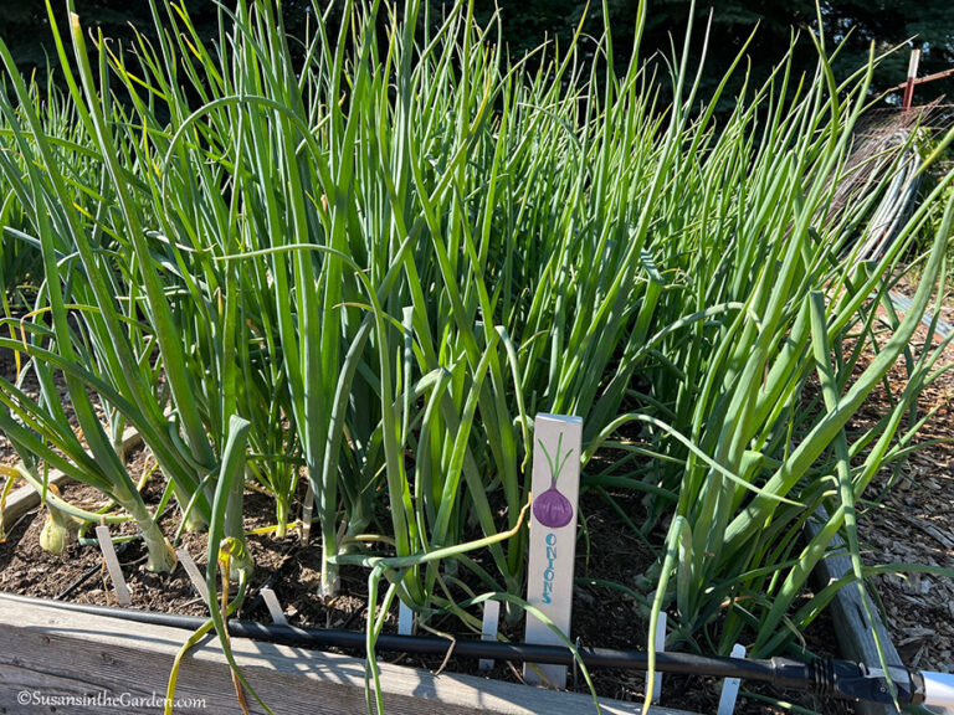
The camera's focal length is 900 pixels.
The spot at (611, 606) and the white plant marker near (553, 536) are 25.0cm apart.
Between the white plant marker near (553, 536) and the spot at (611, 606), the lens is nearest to the white plant marker near (553, 536).
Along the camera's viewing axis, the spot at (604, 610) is 103.9cm out.
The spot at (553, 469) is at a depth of 81.4cm.
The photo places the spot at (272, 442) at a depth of 108.9cm.
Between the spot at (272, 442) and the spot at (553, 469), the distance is 42.0cm.
